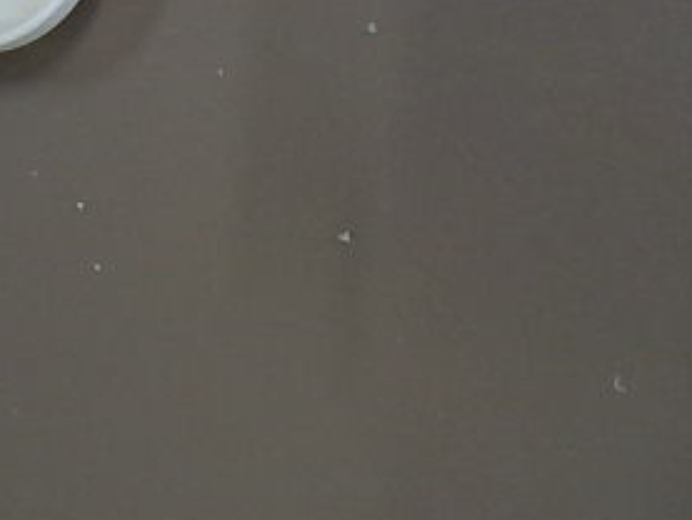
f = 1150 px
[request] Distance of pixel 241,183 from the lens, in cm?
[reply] 31.5 cm
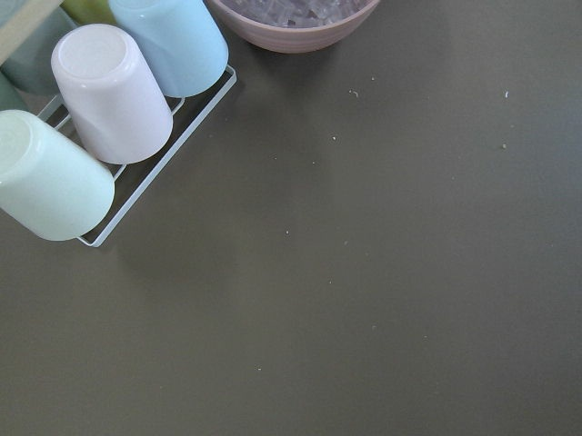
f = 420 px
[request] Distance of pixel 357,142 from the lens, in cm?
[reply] 44.4 cm
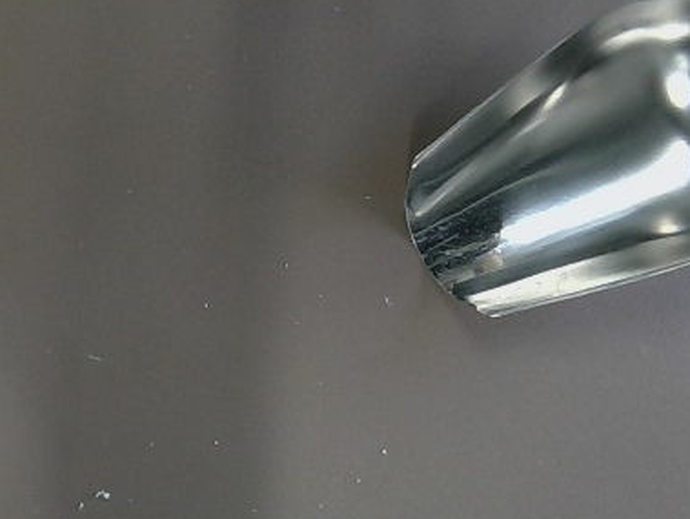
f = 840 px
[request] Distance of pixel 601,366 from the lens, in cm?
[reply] 34.4 cm
